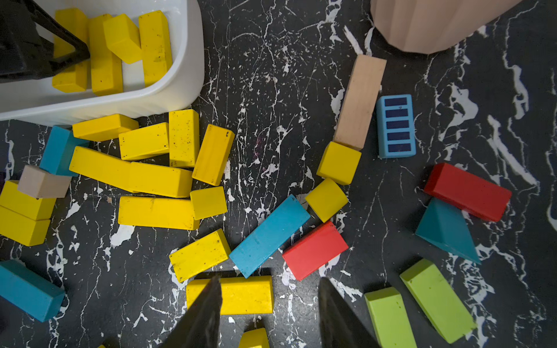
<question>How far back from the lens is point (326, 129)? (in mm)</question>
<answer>about 216 millimetres</answer>
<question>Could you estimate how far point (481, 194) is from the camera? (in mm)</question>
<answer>about 180 millimetres</answer>
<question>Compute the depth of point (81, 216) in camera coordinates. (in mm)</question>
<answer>about 243 millimetres</answer>
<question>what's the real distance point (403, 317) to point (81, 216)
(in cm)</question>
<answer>about 37.3 centimetres</answer>
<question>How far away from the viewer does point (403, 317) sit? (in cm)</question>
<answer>about 18.0 centimetres</answer>
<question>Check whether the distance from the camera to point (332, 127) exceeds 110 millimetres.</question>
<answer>yes</answer>
